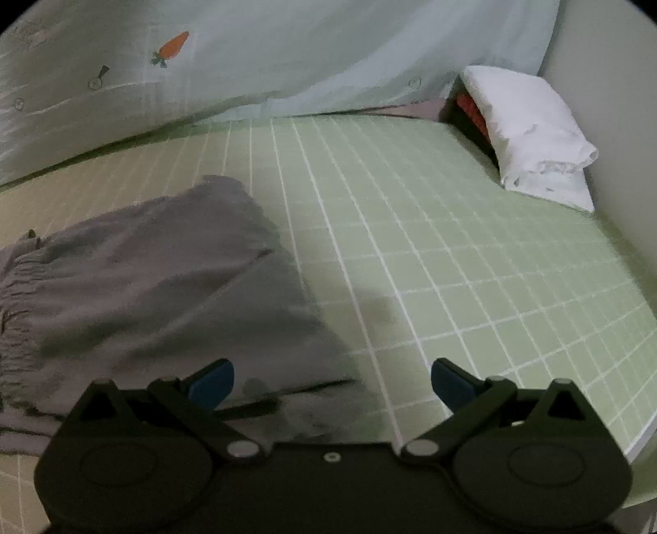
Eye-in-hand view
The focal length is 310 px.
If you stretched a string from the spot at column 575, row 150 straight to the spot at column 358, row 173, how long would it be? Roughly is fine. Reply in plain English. Approximately 0.38 meters.
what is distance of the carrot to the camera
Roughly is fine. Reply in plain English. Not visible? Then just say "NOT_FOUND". Its depth is about 0.31 meters.
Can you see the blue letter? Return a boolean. False
